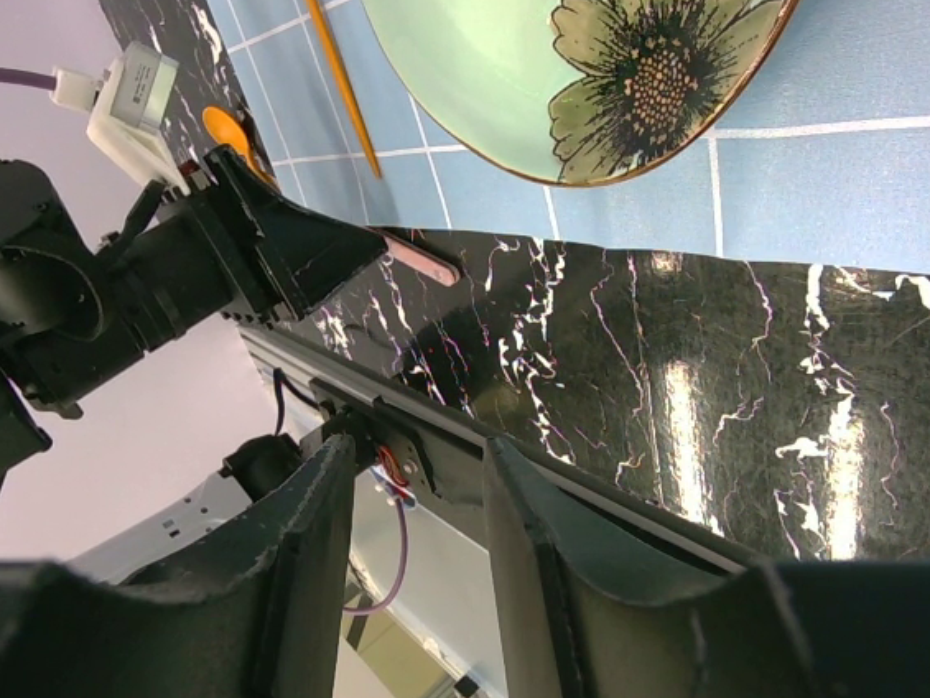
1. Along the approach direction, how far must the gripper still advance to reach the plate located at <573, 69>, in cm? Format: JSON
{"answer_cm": 15.5}
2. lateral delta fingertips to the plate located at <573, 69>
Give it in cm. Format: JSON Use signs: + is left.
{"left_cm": -5.8}
